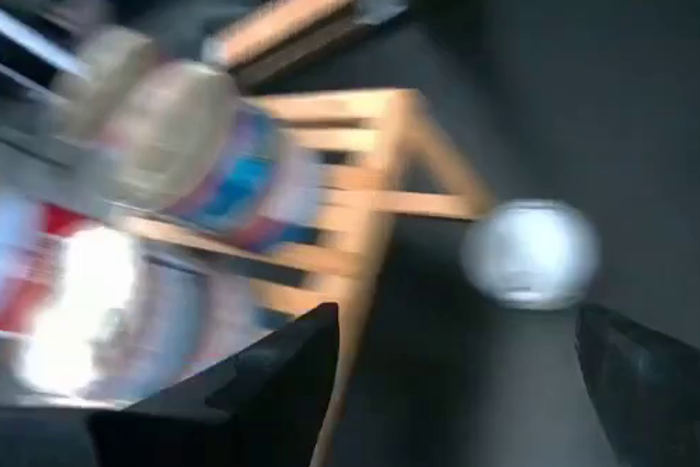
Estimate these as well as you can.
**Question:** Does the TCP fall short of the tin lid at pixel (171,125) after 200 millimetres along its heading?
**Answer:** No.

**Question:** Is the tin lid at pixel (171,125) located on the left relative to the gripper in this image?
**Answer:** Yes.

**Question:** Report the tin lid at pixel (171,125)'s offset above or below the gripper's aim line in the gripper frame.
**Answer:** 38 millimetres up.

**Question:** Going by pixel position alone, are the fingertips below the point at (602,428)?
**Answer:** No.

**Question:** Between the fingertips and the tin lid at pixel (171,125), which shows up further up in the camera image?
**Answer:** The tin lid at pixel (171,125).

